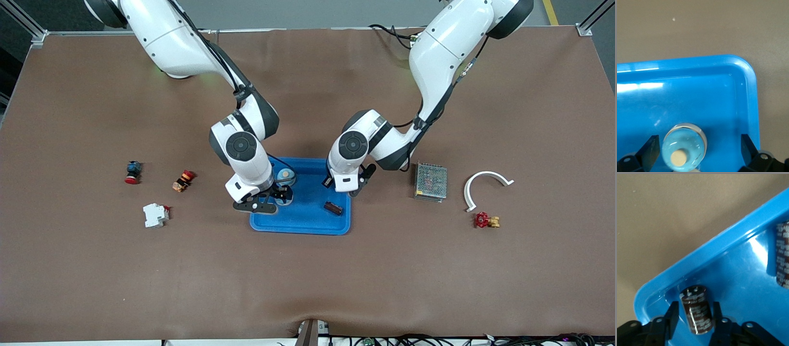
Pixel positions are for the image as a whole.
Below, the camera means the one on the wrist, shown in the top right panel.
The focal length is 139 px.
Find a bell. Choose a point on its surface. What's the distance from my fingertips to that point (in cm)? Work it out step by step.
Where the fingertips would meet: at (699, 136), depth ≈ 16.4 cm
Bell: at (683, 147), depth ≈ 18.1 cm
Forward = object depth - fingertip depth = 18.1 - 16.4 = 1.7 cm
Right of the fingertips ≈ -2.3 cm
Down from the fingertips ≈ 2.0 cm
Distance = √(forward² + right² + down²) = √(1.7² + (-2.3)² + 2.0²) = 3.5 cm
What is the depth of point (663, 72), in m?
0.19
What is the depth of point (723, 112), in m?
0.21
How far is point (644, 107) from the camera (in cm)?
21.8
